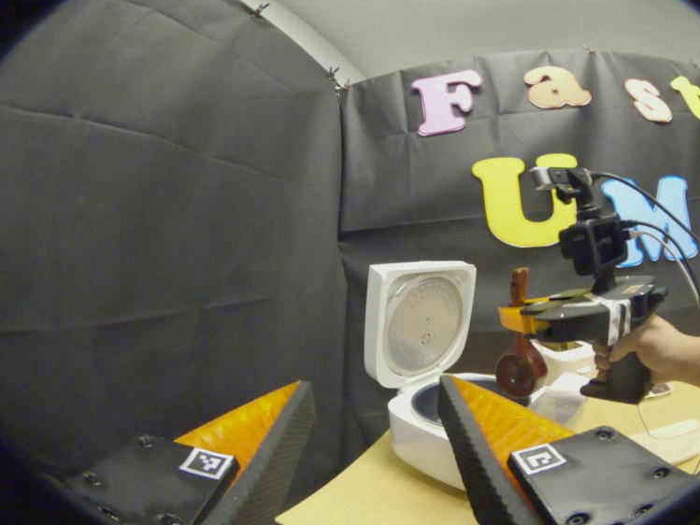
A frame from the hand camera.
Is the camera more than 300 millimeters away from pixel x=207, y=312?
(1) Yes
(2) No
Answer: 1
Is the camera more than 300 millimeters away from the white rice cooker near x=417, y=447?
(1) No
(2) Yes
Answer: 2
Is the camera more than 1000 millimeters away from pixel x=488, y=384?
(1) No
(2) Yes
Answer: 1
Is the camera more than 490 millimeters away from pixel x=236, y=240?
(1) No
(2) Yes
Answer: 2
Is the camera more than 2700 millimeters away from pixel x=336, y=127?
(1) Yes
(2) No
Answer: 2
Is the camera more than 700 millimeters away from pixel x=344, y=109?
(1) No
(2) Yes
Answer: 2
